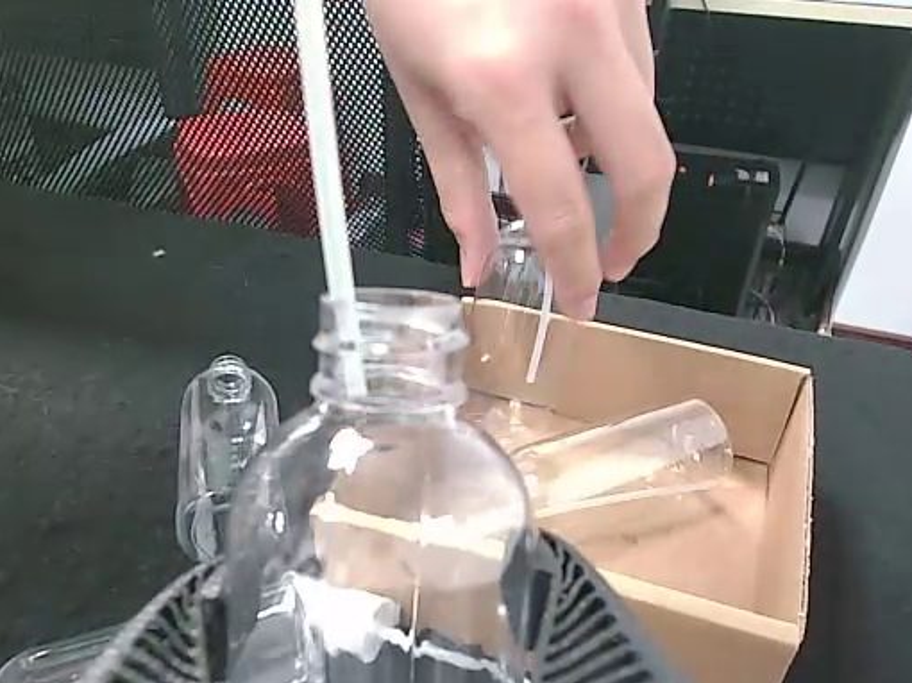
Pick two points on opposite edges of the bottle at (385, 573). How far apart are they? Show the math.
True span ~ 4.7 cm
Edges: (228, 573), (524, 573)
Apparent span = 524 - 228 = 296 px
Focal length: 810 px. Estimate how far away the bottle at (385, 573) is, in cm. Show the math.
Depth = focal length * true span / apparent span = 810 * 4.7 / 296 = 12.9 cm
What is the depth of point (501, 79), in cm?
23.7
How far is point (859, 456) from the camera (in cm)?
34.3
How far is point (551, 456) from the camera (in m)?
0.341
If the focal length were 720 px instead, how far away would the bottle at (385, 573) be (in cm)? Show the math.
Depth = focal length * true span / apparent span = 720 * 4.7 / 296 = 11.4 cm
